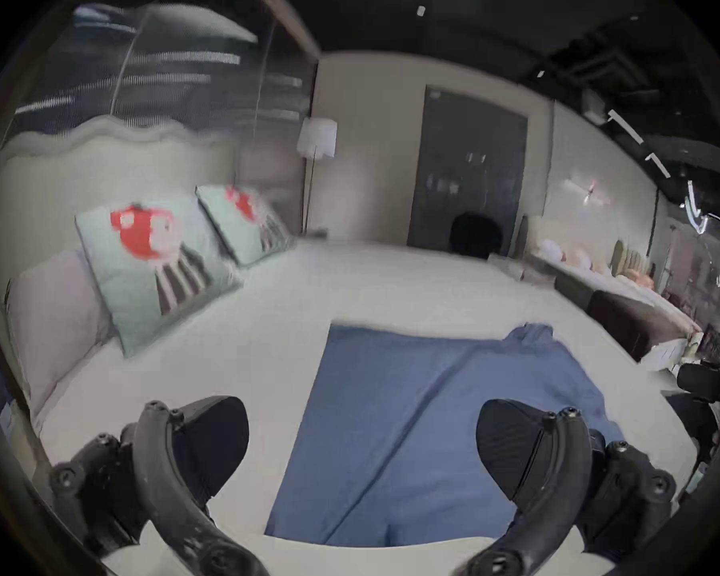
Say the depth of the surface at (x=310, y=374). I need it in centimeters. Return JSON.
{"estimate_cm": 36.6}
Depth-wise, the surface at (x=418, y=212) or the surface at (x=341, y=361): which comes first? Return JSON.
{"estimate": "surface at (x=341, y=361)"}
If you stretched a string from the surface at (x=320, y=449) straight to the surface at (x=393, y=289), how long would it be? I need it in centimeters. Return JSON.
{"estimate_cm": 54.2}
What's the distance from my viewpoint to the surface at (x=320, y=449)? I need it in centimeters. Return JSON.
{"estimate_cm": 24.1}
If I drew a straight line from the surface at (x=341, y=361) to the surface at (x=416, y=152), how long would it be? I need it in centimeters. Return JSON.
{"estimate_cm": 273.4}
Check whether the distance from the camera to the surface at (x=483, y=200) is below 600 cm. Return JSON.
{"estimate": true}
